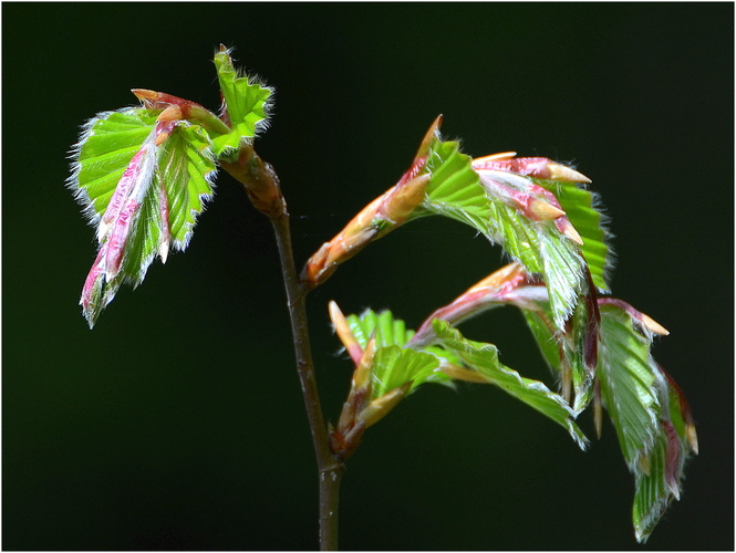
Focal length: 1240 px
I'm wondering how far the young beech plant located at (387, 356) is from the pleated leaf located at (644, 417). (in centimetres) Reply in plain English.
Measured in 3D, the distance from the pleated leaf located at (644, 417) to the young beech plant located at (387, 356) is 3.1 centimetres.

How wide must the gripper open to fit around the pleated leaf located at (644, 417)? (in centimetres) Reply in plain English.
The true width of the pleated leaf located at (644, 417) is 0.8 centimetres.

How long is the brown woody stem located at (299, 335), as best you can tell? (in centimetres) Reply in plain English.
The longest side of the brown woody stem located at (299, 335) is approximately 4.6 centimetres.

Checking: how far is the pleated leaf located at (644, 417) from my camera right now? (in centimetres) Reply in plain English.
The distance from the camera to the pleated leaf located at (644, 417) is 14.4 centimetres.

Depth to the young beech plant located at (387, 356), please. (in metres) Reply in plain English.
Looking through the camera, the young beech plant located at (387, 356) is about 0.146 metres away.

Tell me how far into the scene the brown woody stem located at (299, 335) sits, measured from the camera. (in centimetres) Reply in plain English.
The distance from the camera to the brown woody stem located at (299, 335) is 14.1 centimetres.

